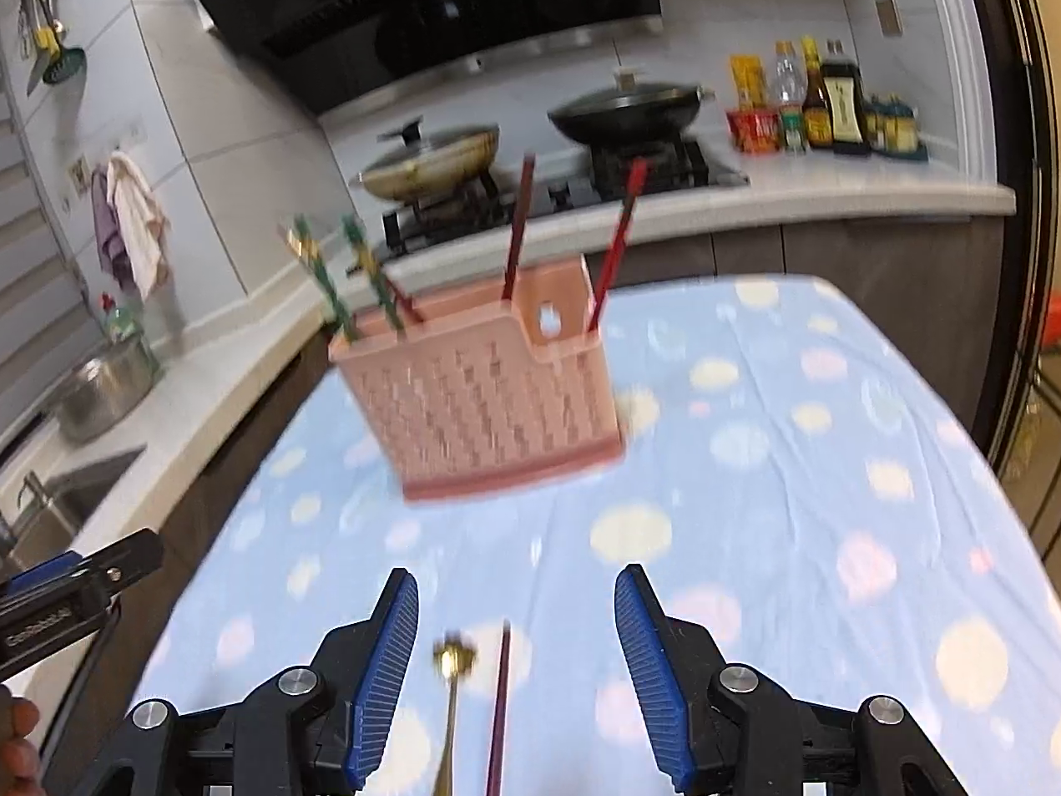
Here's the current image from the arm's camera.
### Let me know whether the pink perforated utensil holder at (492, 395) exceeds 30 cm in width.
No.

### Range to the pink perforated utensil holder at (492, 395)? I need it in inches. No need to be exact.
14

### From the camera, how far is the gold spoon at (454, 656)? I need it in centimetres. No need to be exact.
29

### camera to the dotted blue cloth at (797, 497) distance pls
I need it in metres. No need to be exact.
0.31

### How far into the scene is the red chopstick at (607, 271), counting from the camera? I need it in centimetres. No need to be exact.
33

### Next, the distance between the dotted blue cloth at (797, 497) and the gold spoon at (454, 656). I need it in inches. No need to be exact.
10

